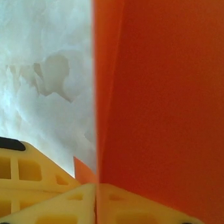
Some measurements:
To aim directly at the paper at <200, 71>, the end effector must shift, in its own camera frame, up.
Only counting the approach direction, the paper at <200, 71> is forward of the fingertip plane by 0.013 m.
